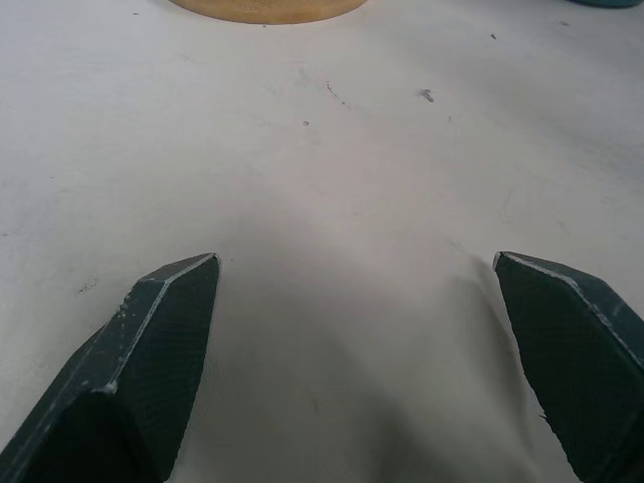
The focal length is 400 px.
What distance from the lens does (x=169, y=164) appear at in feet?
0.427

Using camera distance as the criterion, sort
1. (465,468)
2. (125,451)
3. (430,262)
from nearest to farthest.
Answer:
(125,451), (465,468), (430,262)

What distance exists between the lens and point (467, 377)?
0.304 feet

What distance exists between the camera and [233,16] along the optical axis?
193 mm

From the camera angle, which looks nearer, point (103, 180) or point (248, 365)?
point (248, 365)

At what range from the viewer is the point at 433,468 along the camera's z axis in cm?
8.2

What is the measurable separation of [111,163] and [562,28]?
9.22 inches

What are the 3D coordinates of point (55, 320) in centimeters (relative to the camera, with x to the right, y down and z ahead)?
(-6.5, 1.9, 9.6)

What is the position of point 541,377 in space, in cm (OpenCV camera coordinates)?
(4.5, 2.7, 8.0)

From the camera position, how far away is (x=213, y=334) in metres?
0.096

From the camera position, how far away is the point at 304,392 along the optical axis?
89 mm

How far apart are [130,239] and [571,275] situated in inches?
4.25

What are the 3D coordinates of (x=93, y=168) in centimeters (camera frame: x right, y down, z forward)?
(-7.3, -2.4, 12.6)

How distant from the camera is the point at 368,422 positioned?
86mm

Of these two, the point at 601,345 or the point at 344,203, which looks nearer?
the point at 601,345

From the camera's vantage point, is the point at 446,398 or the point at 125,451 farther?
the point at 446,398

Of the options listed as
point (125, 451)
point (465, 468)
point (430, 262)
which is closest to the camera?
point (125, 451)

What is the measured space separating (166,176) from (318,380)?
81 millimetres

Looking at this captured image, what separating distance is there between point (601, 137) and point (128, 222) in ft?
0.572

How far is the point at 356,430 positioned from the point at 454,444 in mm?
21

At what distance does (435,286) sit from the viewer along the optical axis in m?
0.108

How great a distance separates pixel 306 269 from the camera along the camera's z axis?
0.358ft
